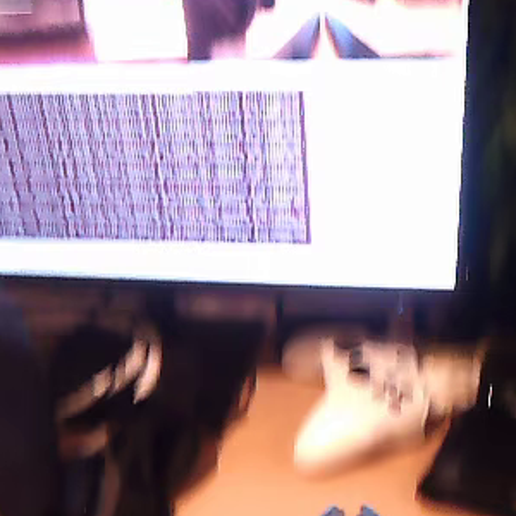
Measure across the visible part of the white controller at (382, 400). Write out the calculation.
Real size ~ 12.5 cm
Opposite edges: (316, 405), (476, 393)
Size in the image = sqrt((476 - 316)**2 + (405 - 393)**2) = 160 px
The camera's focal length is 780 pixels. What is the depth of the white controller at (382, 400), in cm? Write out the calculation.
Depth = focal length * real size / size in the image = 780 * 12.5 / 160 = 60.9 cm
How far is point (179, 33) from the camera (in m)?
0.486
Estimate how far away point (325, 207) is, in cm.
52.5
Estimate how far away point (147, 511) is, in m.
0.507
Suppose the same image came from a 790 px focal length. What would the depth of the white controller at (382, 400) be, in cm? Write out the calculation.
Depth = focal length * real size / size in the image = 790 * 12.5 / 160 = 61.7 cm
